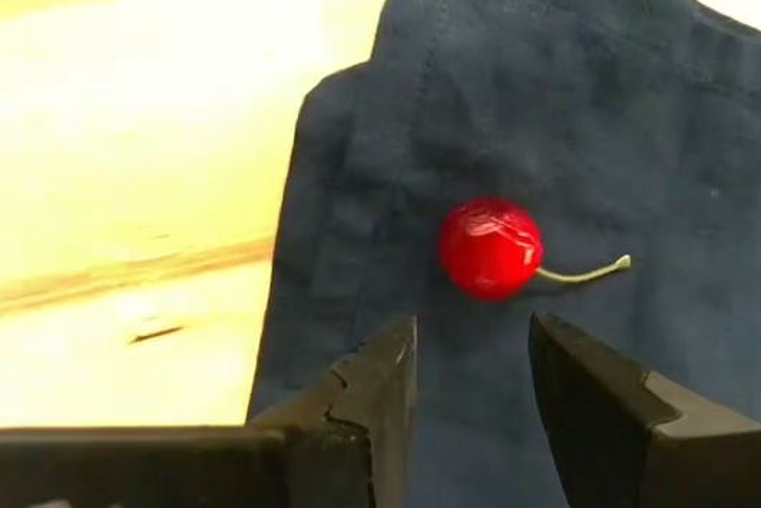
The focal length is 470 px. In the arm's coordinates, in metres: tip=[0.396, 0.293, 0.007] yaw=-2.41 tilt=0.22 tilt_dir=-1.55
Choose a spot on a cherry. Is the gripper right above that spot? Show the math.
Cherry: pixel (489, 248)
Where the gripper would land: (475, 326)
Gap right in the picture ≈ 0.000 m
Gap up in the picture ≈ 0.021 m
Picture right, in the arm's axes = (cos(yaw), sin(yaw)) = (cos(-2.41), sin(-2.41)) = (-0.744, -0.668)
Picture up, in the arm's axes = (-sin(yaw), cos(yaw)) = (0.668, -0.744)
Move = gap right · picture right + gap up · picture up = 0.000 · (-0.744, -0.668) + 0.021 · (0.668, -0.744) = (0.014, -0.016) m
Goal = tip + move = (0.396, 0.293) + (0.014, -0.016) = (0.410, 0.277) m
Length of the move = √(0.014² + (-0.016)²) = 0.021 m
Lined up (within 0.02 m)? 0.021 ≥ 0.02, so no
